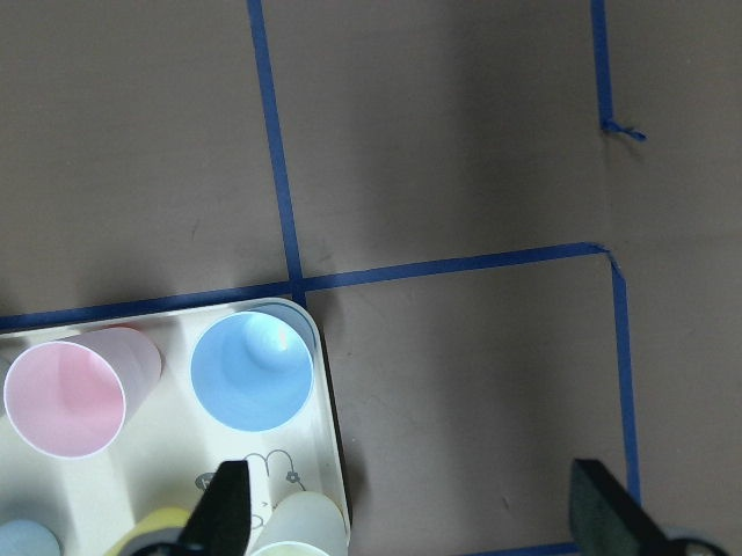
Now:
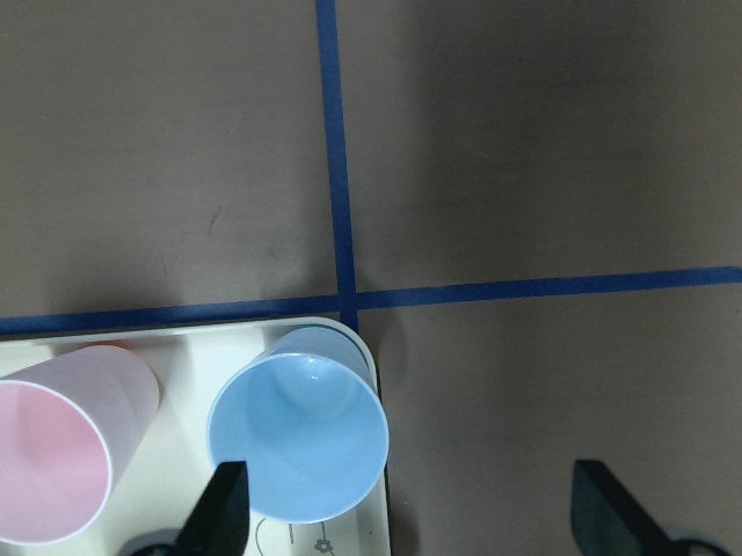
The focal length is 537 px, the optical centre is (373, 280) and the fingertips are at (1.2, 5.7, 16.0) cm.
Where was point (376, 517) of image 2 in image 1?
[330, 452]
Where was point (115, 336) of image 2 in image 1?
[127, 319]
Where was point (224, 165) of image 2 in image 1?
[199, 189]
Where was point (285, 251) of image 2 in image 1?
[248, 251]
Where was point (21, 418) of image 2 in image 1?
[61, 379]
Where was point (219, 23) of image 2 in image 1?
[189, 88]
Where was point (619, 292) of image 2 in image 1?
[500, 267]
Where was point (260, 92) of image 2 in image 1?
[221, 135]
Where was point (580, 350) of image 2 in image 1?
[474, 313]
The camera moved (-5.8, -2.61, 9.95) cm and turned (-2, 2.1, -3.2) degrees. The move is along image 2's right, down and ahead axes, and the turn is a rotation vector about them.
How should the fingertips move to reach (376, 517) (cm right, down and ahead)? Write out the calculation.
Match in image 1: (330, 452)
Lens distortion: small
Without the rotation = (330, 452) rotated by (2, -2.1, 3.2) degrees = (302, 429)
Parallax in y = 429 - 517 = -88 px
Pixels from centre = 429 - 280 = 149 px
Depth = (focal length * move down - pixels from centre * move ahead) / parallax = (537 * (-2.61) - 149 * 9.95) / (-88) = (-1401.57 - 1482.55) / (-88) = -2884.12 / (-88) = 32.8 cm
Right of the camera = (x - centre x) * depth / focal length = (376 - 373) * 32.8 / 537 = 0.2 cm
Down from the camera = (y - centre y) * depth / focal length = (517 - 280) * 32.8 / 537 = 14.5 cm
From the fingertips = (right, down, depth) - fingertips = (0.2, 14.5, 32.8) - (1.2, 5.7, 16.0) = (-1.0, 8.8, 16.8) cm
If I closed now, would that point be between the fingertips? no
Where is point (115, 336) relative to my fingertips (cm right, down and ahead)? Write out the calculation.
Match in image 1: (127, 319)
Lens distortion: small
Without the rotation = (127, 319) rotated by (2, -2.1, 3.2) degrees = (102, 286)
Parallax in y = 286 - 336 = -50 px
Pixels from centre = 286 - 280 = 6 px
Depth = (focal length * move down - pixels from centre * move ahead) / parallax = (537 * (-2.61) - 6 * 9.95) / (-50) = (-1401.57 - 59.7) / (-50) = -1461.27 / (-50) = 29.2 cm
Right of the camera = (x - centre x) * depth / focal length = (115 - 373) * 29.2 / 537 = -14.0 cm
Down from the camera = (y - centre y) * depth / focal length = (336 - 280) * 29.2 / 537 = 3.0 cm
From the fingertips = (right, down, depth) - fingertips = (-14.0, 3.0, 29.2) - (1.2, 5.7, 16.0) = (-15.2, -2.7, 13.2) cm
If I closed now, would that point be between the fingertips? no
